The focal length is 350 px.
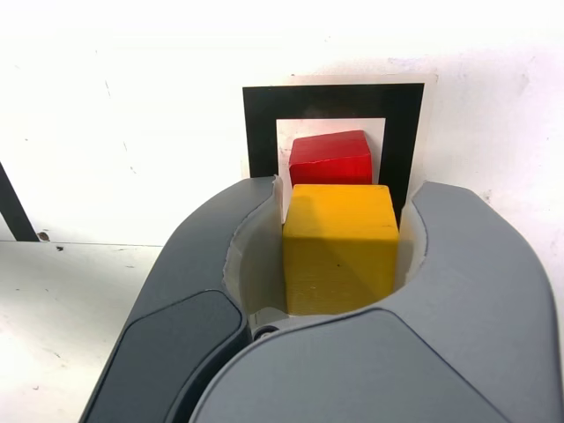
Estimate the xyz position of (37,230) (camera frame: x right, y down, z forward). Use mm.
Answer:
(-184, 14, 259)

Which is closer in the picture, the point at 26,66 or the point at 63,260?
the point at 26,66

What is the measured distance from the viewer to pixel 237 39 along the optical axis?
0.587ft

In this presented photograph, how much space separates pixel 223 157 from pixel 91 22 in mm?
99

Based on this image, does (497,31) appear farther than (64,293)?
No

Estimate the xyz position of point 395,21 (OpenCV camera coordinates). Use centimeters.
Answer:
(5.7, -9.4, 16.8)

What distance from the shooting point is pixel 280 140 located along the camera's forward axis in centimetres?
20.4

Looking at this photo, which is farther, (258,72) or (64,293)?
(64,293)

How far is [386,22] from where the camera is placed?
16.9 centimetres

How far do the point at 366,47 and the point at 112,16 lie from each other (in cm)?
13.4

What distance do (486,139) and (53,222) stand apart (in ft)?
0.969

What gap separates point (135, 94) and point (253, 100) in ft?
0.228

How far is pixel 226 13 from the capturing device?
17.4cm

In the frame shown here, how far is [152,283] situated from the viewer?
0.079 m

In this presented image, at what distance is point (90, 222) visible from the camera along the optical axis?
25.0cm

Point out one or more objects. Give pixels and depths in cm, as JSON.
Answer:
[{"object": "red cube", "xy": [331, 158], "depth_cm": 16.7}, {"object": "yellow cube", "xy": [339, 248], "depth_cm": 12.1}]

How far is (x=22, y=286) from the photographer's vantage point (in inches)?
11.51

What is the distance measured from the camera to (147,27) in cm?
18.0
